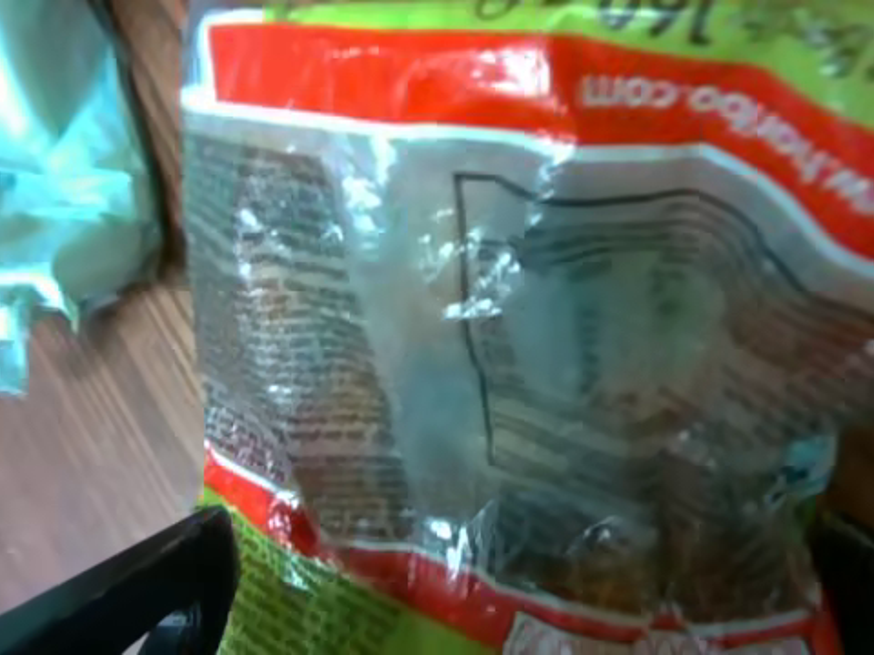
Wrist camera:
Query: The packet at <48, 201>, left of the hand or right of it?
Result: Pretty sure it's left.
Query: Compute the depth of the packet at <48, 201> in camera coordinates.
Result: Looks like 12.6 cm.
